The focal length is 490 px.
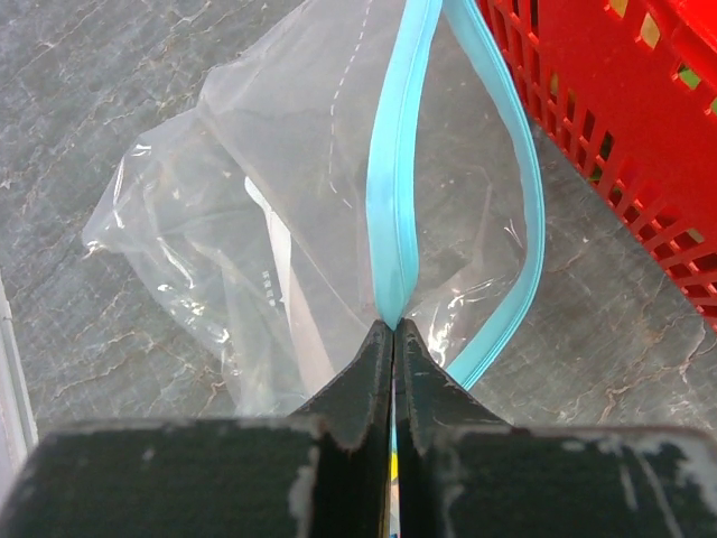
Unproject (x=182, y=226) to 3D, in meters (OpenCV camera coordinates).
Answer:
(-0.140, -0.034, 0.401)

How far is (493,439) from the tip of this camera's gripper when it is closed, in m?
0.12

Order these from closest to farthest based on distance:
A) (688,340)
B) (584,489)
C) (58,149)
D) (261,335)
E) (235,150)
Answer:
1. (584,489)
2. (688,340)
3. (261,335)
4. (235,150)
5. (58,149)

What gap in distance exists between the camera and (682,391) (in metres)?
0.29

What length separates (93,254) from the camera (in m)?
0.43

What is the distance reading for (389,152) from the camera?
14.0 centimetres

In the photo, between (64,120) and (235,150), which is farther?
(64,120)

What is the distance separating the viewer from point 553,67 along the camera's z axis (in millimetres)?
234

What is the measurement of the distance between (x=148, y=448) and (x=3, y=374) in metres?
0.53

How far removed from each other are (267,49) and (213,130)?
3.15 inches

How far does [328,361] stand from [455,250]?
0.12 meters

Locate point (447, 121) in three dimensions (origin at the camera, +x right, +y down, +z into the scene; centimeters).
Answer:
(6.8, -11.2, 36.2)

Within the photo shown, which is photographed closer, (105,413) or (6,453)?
(105,413)

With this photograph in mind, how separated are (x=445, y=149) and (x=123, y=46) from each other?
1.030ft

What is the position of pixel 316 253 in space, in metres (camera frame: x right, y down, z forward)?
(-0.030, -0.011, 0.361)

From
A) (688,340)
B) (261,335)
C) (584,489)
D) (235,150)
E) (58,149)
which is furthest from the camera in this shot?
(58,149)

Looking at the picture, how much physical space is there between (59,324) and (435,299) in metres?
0.32

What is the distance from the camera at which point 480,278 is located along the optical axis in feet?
1.10

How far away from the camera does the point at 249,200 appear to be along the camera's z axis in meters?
0.39

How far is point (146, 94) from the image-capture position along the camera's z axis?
1.448ft

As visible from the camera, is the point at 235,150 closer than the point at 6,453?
Yes

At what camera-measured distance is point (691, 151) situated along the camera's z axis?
16.1 cm

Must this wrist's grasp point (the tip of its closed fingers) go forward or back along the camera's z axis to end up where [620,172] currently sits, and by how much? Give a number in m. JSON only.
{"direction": "forward", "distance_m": 0.096}

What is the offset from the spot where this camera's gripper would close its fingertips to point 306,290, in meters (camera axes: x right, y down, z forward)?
(-0.049, -0.003, 0.211)

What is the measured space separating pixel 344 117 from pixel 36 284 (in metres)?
0.31

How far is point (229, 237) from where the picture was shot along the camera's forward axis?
388 mm

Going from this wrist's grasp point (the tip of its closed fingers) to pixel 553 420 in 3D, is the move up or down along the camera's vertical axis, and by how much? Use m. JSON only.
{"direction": "down", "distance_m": 0.083}
